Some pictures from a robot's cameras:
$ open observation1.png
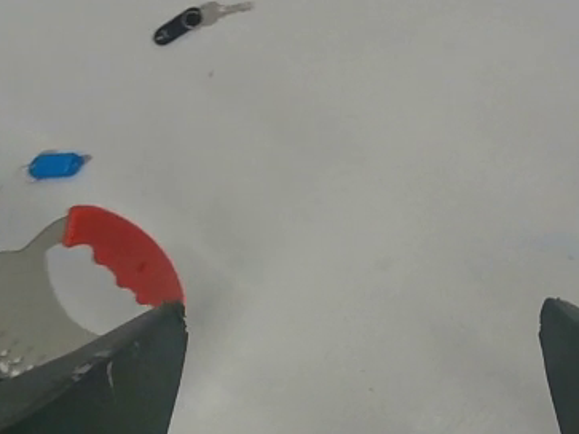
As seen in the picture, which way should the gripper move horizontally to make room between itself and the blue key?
right

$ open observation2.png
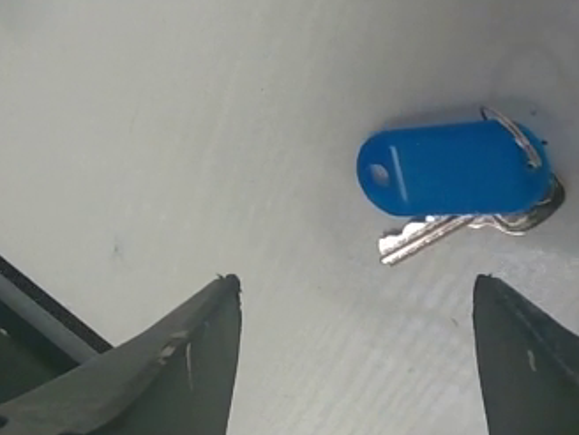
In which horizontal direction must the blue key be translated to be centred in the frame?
left

